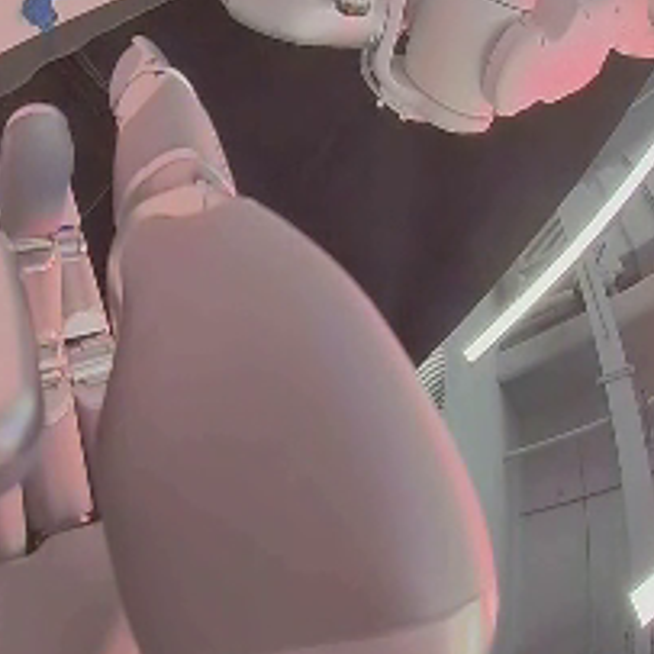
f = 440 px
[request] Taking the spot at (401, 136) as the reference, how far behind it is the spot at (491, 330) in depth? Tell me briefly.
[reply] Something like 1.32 m.
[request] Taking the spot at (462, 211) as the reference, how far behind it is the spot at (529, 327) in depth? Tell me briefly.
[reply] Something like 1.50 m.
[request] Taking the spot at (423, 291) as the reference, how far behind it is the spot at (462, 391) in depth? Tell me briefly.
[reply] Something like 1.02 m.
